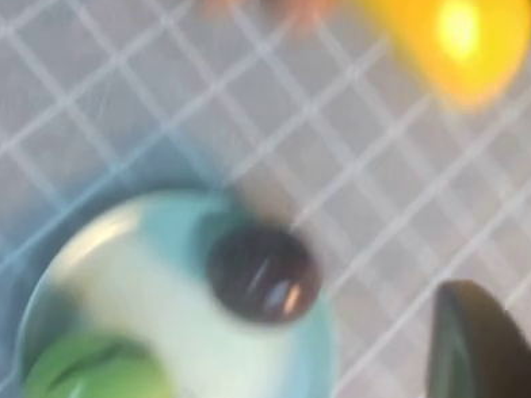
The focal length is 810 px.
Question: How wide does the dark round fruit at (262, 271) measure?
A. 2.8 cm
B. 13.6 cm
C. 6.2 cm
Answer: C.

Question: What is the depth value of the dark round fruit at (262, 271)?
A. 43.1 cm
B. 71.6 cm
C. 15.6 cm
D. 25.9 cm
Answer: A.

